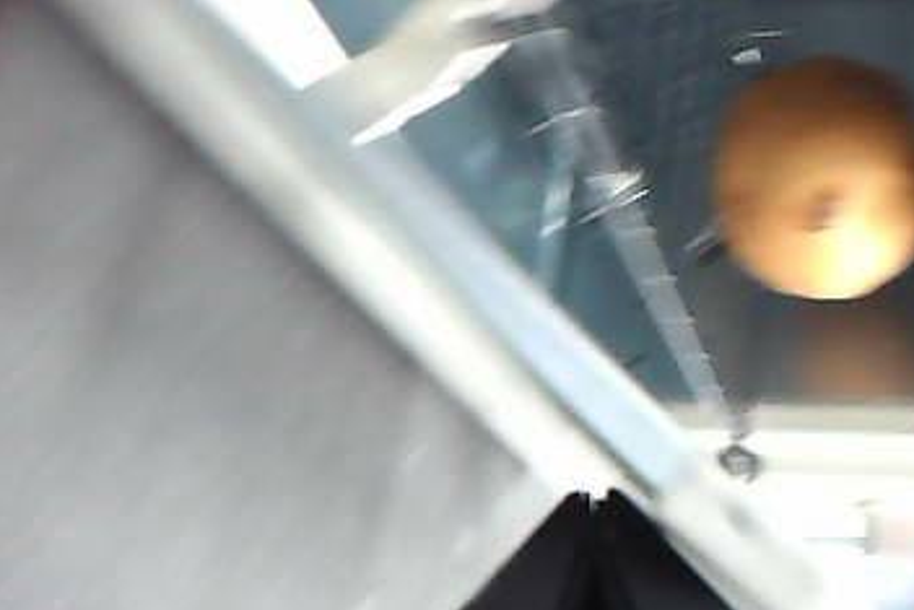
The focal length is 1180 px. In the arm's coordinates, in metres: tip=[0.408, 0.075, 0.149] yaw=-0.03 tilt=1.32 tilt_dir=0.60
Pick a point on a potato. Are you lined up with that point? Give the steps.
Potato: at (827, 177)
Going straight down, the gripper lands: left of the image
Error right in the image ≈ 0.170 m
Error up in the image ≈ 0.099 m
Image right, in the arm's axes = (cos(yaw), sin(yaw)) = (cos(-0.03), sin(-0.03)) = (1.000, -0.030)
Image up, in the arm's axes = (-sin(yaw), cos(yaw)) = (0.030, 1.000)
Move = error right * image right + error up * image up = 0.170 * (1.000, -0.030) + 0.099 * (0.030, 1.000) = (0.173, 0.094) m
Target = tip + move = (0.408, 0.075) + (0.173, 0.094) = (0.581, 0.169) m
Distance to move = sqrt(0.173^2 + 0.094^2) = 0.197 m
Lined up (within 0.02 m)? 0.197 >= 0.02, so no
